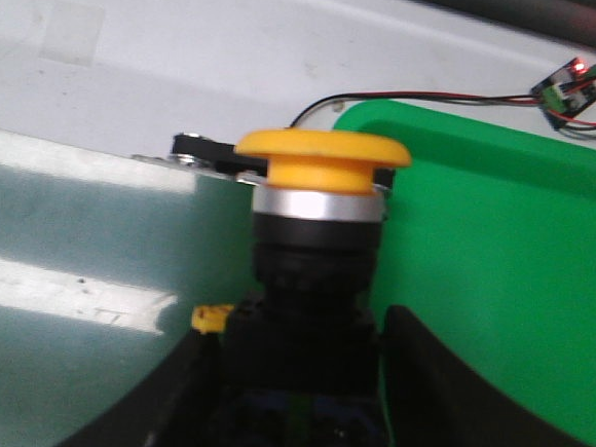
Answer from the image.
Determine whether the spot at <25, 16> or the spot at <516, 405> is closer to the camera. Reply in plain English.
The spot at <516, 405> is in front.
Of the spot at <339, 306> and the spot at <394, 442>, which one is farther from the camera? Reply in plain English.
The spot at <339, 306> is the farther one.
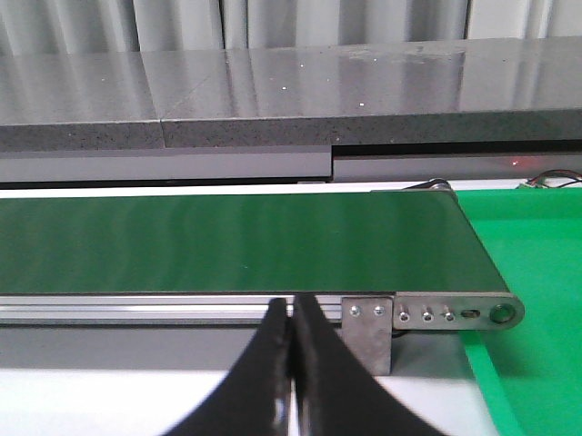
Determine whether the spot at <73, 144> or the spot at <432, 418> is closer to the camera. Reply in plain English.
The spot at <432, 418> is in front.
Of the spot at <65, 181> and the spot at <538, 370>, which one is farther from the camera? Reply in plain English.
The spot at <65, 181> is the farther one.
